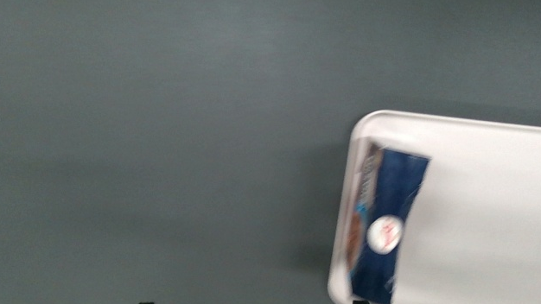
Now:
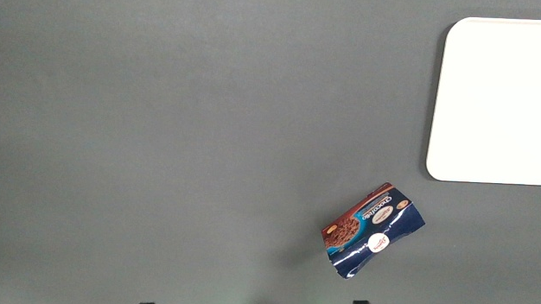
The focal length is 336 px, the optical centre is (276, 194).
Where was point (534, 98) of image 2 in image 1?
out of view
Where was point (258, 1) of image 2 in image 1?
out of view
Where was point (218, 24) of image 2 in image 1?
out of view
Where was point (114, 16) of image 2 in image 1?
out of view
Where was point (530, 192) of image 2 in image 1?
out of view
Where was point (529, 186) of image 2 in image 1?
out of view
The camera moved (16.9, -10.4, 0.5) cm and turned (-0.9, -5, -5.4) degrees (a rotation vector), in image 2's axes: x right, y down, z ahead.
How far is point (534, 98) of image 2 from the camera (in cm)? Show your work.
In image 1: out of view, so can't triangulate
Depth ≈ 54.0 cm
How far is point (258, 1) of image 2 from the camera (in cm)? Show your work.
In image 1: out of view, so can't triangulate
Depth ≈ 50.1 cm
